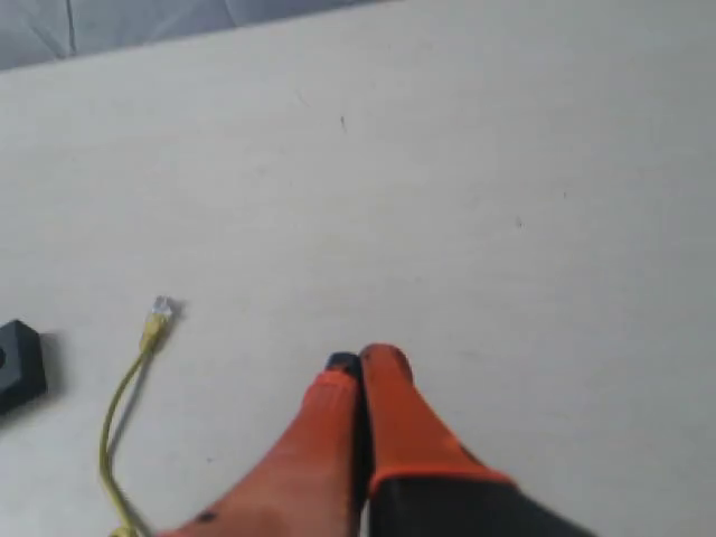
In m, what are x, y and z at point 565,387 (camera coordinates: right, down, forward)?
(0.116, 0.079, 0.308)

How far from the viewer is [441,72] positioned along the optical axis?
0.48 meters

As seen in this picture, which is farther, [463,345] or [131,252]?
[131,252]

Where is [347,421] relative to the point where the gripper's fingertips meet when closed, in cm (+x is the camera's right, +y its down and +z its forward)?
(-0.3, -0.6, -3.3)

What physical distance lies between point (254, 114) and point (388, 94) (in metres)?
0.12

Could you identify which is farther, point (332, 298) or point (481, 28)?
point (481, 28)

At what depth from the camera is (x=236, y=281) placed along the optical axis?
1.262 feet

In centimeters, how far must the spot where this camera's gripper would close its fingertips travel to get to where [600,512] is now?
21.5

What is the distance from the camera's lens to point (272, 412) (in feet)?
1.08

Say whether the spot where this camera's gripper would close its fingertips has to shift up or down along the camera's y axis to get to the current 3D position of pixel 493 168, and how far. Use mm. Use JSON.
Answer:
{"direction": "up", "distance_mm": 91}

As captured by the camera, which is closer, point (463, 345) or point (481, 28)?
point (463, 345)

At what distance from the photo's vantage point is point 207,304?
376 mm

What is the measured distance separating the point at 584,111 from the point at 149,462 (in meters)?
0.39

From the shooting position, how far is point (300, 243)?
399 mm

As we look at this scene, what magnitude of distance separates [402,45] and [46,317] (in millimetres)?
375

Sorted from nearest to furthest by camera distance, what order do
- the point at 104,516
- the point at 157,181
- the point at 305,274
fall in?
the point at 104,516, the point at 305,274, the point at 157,181

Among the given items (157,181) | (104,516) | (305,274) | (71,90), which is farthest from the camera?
(71,90)

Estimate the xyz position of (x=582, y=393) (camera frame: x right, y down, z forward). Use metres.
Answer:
(0.124, 0.081, 0.305)

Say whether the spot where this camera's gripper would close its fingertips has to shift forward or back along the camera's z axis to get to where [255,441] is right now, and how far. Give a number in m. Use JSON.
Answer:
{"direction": "forward", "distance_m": 0.198}

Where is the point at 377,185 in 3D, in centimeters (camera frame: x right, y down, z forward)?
(1.6, -4.6, 42.0)

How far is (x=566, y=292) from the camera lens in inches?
13.38

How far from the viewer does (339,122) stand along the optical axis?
1.542 feet

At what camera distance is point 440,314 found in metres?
0.35

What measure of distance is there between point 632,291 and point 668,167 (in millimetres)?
106

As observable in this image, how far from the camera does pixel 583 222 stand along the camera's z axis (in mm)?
367

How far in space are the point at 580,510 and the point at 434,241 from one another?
0.18 m

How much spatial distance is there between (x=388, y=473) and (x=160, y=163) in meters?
0.45
